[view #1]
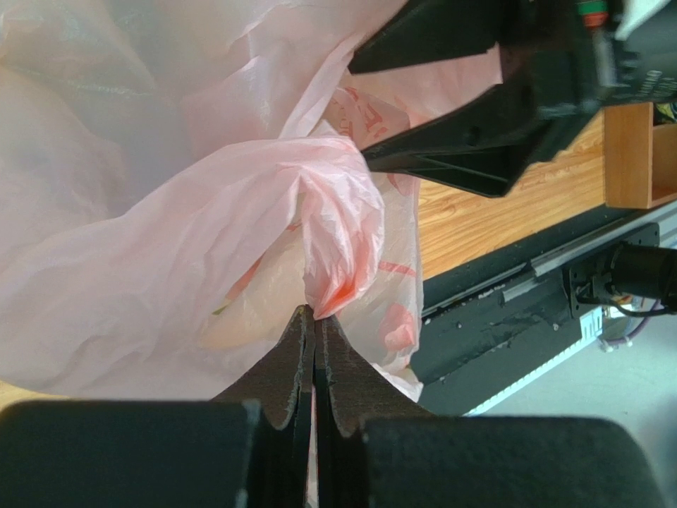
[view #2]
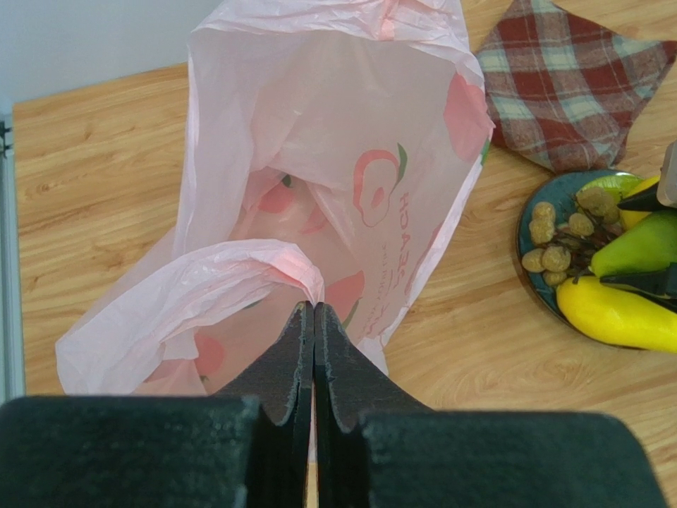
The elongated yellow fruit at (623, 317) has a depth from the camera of 0.430 metres.
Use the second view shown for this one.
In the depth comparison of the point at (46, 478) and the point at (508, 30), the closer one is the point at (46, 478).
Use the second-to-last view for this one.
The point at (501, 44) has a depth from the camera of 0.229 metres.
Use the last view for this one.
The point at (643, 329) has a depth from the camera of 0.427 metres.
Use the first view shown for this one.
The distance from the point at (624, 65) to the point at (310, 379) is 0.160 metres.
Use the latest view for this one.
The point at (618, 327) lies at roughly 0.430 metres from the camera.
